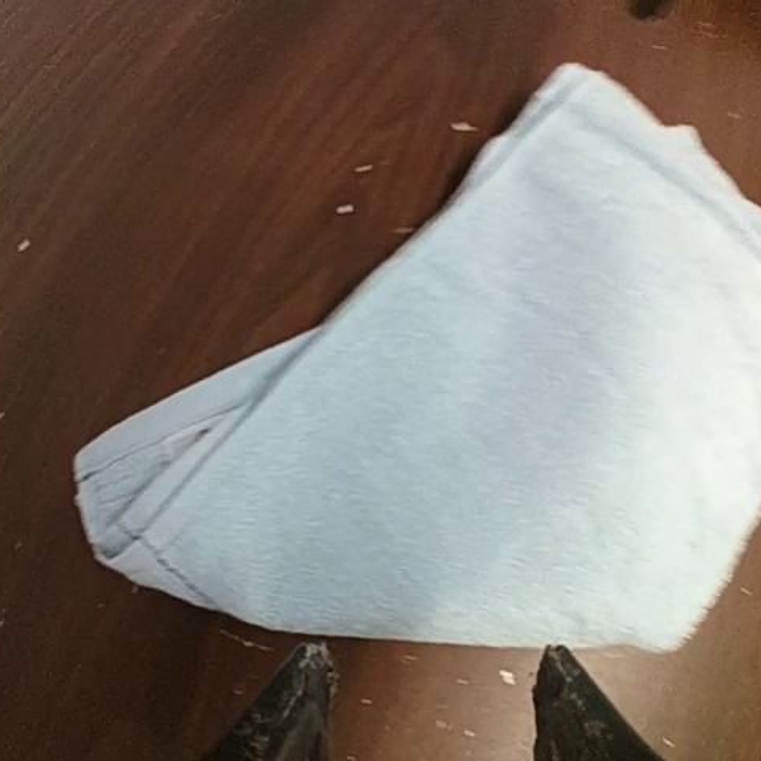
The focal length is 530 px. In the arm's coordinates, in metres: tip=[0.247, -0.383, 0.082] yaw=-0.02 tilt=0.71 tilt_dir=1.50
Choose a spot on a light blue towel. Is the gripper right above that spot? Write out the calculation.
Light blue towel: at (531, 443)
Spot straight below the gripper: (420, 629)
Error right in the picture ≈ 0.033 m
Error up in the picture ≈ 0.056 m
Picture right, in the arm's axes = (cos(yaw), sin(yaw)) = (cos(-0.02), sin(-0.02)) = (1.000, -0.020)
Picture up, in the arm's axes = (-sin(yaw), cos(yaw)) = (0.020, 1.000)
Move = error right × picture right + error up × picture up = 0.033 × (1.000, -0.020) + 0.056 × (0.020, 1.000) = (0.034, 0.055) m
New position = tip + move = (0.247, -0.383) + (0.034, 0.055) = (0.281, -0.328) m
Distance to move = √(0.034² + 0.055²) = 0.065 m
Lined up (within 0.02 m)? 0.065 ≥ 0.02, so no
